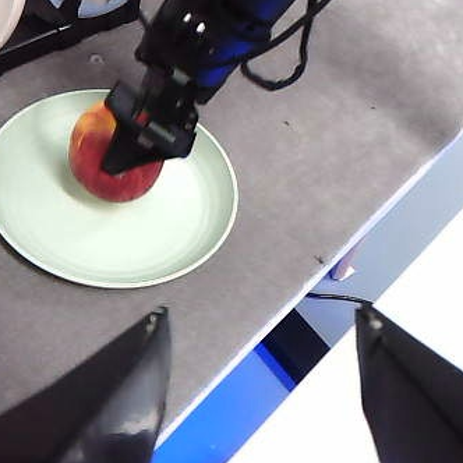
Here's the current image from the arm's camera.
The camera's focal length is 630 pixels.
From the fingertips, the distance to the green plate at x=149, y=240 comes to 38 cm.
To center on the apple, the arm must translate left.
In the gripper's forward direction, the gap from the tips to the apple measures 35 cm.
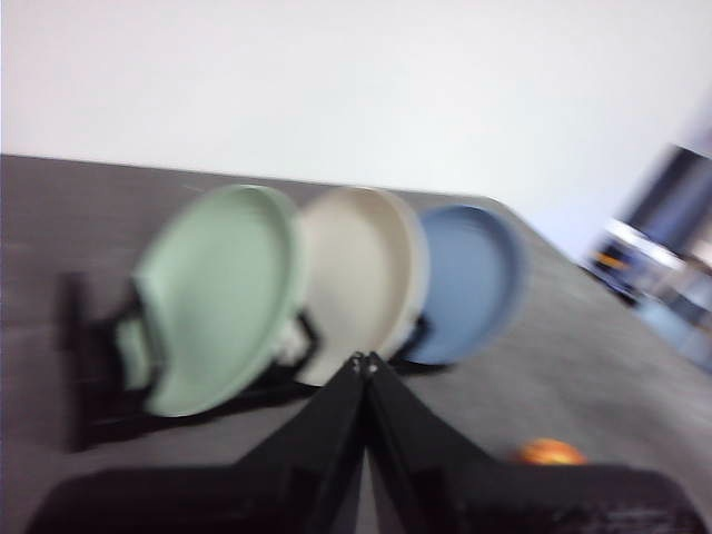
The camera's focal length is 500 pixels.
From the fingertips, the distance to the green plate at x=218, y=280 comes to 34 cm.
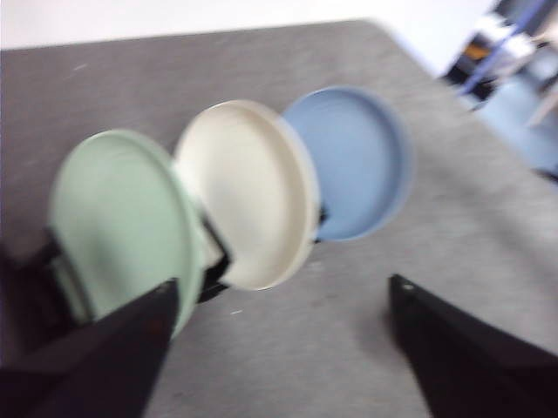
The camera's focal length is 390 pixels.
From the fingertips, the distance to the green plate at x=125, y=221 comes to 29 cm.
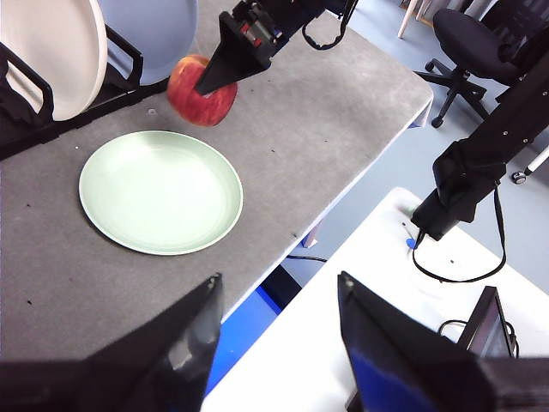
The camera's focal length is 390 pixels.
From the fingertips, the distance to the green plate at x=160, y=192 comes to 42 cm.
